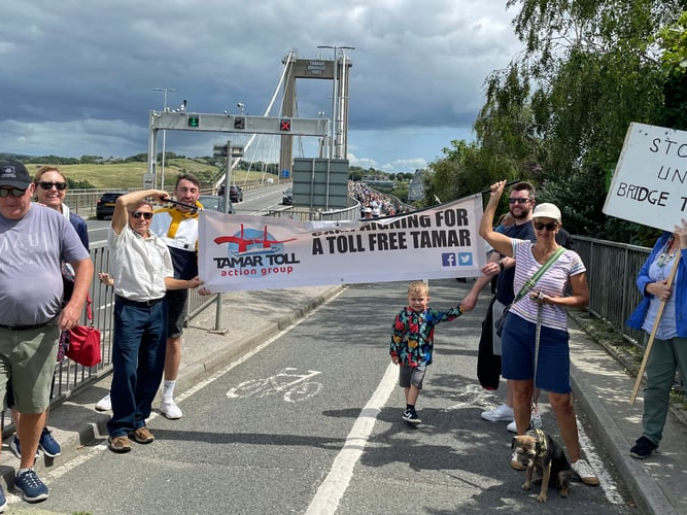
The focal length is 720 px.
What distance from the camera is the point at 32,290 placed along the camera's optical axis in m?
4.30

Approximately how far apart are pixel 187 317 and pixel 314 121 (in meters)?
41.7

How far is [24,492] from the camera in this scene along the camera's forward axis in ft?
14.7

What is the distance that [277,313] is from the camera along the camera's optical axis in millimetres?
12347

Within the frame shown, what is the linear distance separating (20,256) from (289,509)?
87.6 inches

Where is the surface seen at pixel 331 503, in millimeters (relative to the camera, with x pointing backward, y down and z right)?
(-4540, 1548, -78)

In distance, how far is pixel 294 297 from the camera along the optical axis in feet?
47.8

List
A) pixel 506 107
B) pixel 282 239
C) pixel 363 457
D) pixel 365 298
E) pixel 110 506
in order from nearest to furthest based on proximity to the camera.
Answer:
1. pixel 110 506
2. pixel 363 457
3. pixel 282 239
4. pixel 365 298
5. pixel 506 107

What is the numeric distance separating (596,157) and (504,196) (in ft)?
32.5

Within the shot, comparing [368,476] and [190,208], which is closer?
[368,476]

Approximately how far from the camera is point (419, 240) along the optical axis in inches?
248

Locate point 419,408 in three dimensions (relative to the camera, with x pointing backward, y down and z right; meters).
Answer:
(-6.90, 1.45, 0.73)

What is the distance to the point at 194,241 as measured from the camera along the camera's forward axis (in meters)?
6.33

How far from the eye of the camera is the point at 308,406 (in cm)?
688

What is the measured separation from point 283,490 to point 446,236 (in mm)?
2622

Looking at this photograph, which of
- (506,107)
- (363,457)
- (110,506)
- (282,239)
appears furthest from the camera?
(506,107)

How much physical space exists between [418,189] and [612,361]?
4644cm

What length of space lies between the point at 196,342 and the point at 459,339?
3912 mm

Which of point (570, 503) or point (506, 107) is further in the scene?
point (506, 107)

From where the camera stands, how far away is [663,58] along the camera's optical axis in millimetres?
7368

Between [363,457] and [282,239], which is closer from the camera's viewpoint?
[363,457]

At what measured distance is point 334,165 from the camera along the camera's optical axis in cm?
2369

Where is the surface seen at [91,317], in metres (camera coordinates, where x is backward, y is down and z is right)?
(-6.45, 0.54, -2.25)
